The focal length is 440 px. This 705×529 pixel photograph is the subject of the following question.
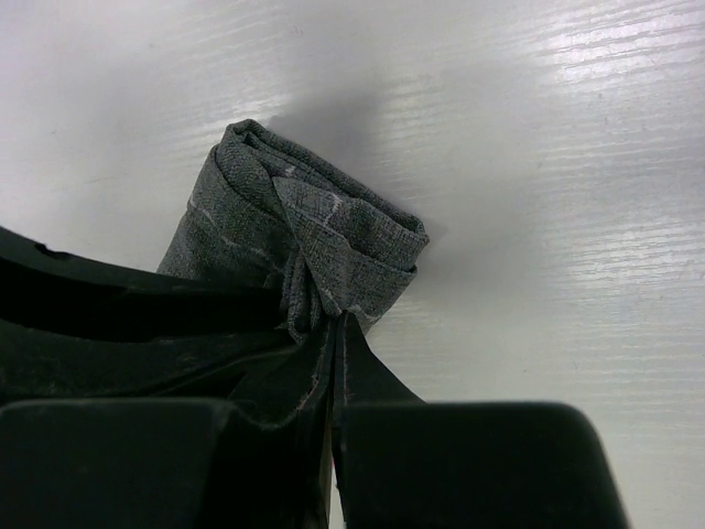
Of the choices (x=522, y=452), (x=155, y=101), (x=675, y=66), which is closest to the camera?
(x=522, y=452)

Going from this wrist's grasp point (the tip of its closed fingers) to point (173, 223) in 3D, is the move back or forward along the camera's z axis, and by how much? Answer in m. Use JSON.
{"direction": "forward", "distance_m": 0.045}

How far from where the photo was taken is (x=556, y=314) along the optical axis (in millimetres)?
159

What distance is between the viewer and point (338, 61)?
150mm

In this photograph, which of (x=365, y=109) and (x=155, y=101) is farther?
(x=155, y=101)

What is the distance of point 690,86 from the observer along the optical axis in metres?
0.12

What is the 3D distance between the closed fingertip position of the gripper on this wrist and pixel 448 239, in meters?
0.05

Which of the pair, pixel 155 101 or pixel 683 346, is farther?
pixel 155 101

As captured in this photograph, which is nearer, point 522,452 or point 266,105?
point 522,452

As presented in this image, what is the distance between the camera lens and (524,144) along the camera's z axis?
0.14 metres

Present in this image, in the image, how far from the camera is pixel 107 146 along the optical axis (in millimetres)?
190

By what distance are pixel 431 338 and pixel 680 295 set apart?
87 millimetres

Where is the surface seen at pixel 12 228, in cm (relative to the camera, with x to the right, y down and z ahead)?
(-17.8, -2.0, 22.4)

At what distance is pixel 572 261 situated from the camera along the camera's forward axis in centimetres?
15.1

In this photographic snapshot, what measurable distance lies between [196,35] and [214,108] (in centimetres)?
2.6

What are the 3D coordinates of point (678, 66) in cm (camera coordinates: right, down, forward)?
(9.3, -5.8, 12.4)

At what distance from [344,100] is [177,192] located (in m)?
0.08

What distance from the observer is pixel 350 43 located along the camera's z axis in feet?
0.48

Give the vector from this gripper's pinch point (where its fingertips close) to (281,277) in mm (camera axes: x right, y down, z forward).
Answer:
(-22, -16, 13)

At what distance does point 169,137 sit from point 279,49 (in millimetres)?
61

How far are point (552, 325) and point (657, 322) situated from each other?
0.03 m

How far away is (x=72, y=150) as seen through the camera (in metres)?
0.20

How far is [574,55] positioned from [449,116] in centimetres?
4.0

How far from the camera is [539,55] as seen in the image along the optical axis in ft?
0.44

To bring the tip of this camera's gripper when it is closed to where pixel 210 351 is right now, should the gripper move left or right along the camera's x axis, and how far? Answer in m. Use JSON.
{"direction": "left", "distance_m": 0.034}

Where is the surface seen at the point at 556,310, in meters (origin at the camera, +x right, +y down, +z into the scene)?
(0.074, 0.016, 0.158)

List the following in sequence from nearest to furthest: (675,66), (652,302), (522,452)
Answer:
(522,452)
(675,66)
(652,302)
